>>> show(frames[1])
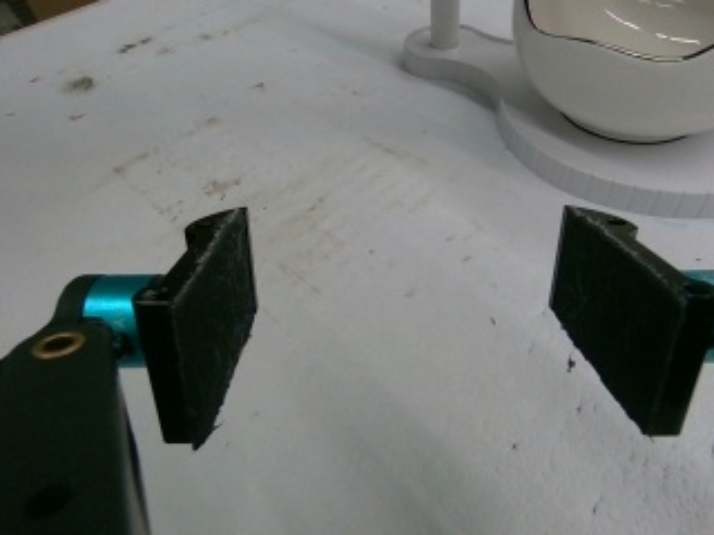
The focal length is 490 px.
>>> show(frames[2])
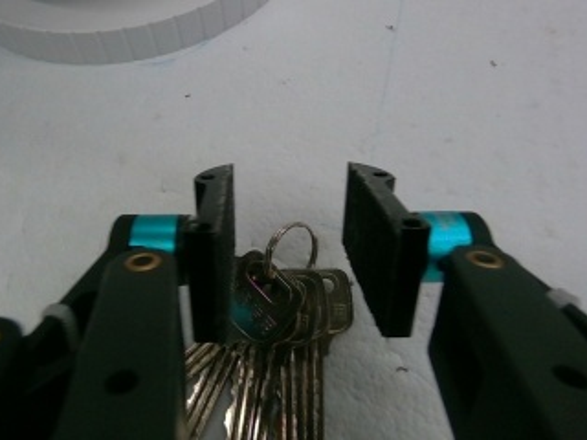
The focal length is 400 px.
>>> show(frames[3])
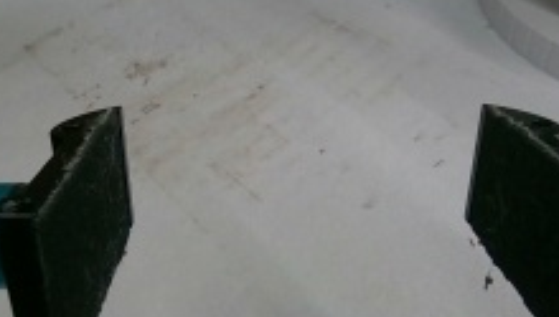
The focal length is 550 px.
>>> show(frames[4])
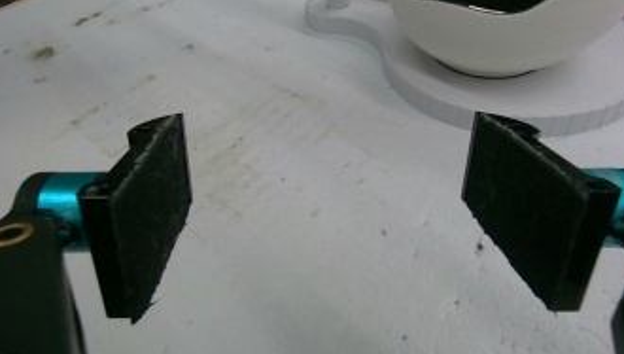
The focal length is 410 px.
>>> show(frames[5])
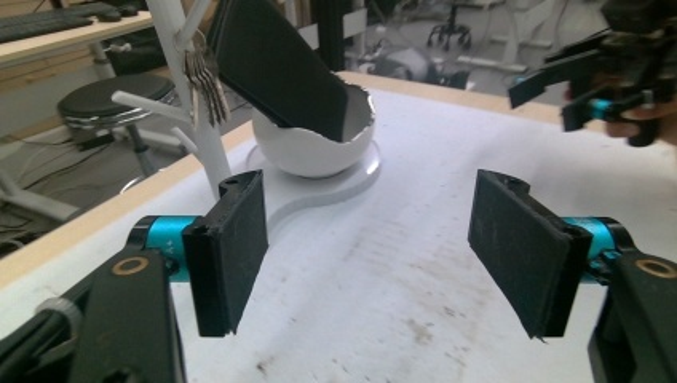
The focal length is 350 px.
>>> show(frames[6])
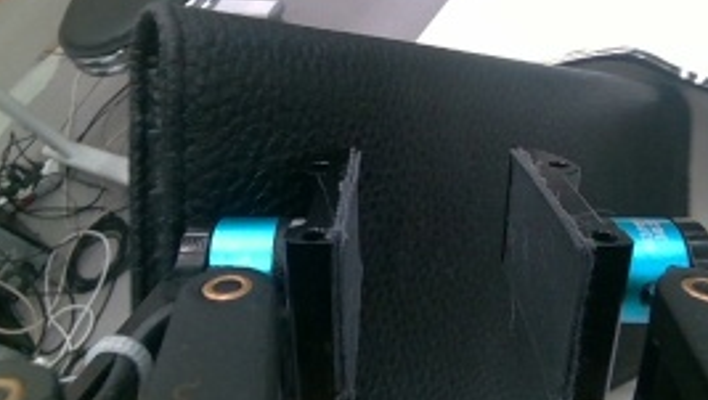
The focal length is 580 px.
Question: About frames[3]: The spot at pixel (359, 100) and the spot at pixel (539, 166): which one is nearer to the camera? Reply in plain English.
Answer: The spot at pixel (539, 166) sits closer.

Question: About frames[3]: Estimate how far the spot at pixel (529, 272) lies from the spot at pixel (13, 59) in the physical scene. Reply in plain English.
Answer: Straight line: 27.9 centimeters.

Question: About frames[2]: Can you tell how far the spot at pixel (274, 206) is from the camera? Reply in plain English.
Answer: Its depth is about 13.0 centimeters.

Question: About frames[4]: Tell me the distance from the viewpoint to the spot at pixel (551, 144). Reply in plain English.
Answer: Its depth is about 23.2 centimeters.

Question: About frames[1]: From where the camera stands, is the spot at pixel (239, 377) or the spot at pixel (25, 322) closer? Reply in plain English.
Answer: The spot at pixel (239, 377) is closer to the camera.

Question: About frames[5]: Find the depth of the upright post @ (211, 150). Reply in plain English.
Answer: About 27.7 centimeters from the camera.

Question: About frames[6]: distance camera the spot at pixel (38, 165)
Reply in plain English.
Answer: About 171.2 centimeters from the camera.

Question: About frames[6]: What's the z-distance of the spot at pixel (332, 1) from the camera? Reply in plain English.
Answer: 159.5 centimeters.

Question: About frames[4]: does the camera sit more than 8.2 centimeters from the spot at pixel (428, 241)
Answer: yes

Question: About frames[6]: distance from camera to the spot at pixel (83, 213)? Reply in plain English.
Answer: About 155.9 centimeters from the camera.

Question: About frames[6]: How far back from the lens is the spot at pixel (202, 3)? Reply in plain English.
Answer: It's about 88.2 centimeters away.

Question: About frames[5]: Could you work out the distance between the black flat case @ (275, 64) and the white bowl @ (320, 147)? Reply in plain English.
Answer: Approximately 8.6 centimeters.

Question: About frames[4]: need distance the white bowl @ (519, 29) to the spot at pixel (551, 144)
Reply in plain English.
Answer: About 6.9 centimeters, straight-line.

